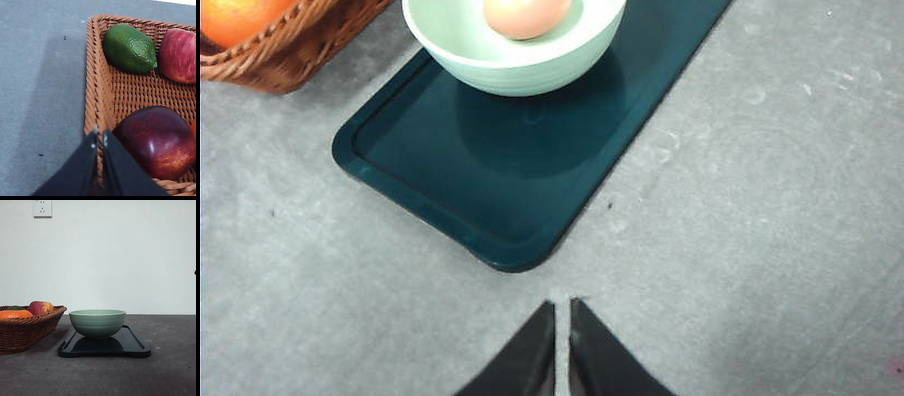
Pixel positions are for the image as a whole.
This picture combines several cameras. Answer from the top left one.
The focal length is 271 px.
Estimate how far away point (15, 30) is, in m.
0.46
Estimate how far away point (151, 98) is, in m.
0.34
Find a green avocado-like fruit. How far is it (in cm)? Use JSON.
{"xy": [129, 47], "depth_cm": 35.0}
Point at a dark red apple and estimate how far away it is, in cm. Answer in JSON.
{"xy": [159, 140], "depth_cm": 20.0}
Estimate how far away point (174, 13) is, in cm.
66.7
